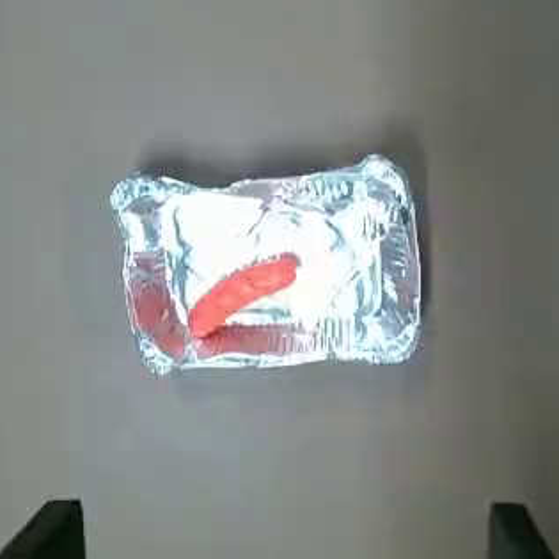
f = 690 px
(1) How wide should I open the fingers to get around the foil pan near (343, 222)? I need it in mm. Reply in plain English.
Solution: About 144 millimetres.
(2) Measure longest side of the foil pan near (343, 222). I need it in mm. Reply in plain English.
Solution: It measures roughly 231 millimetres.
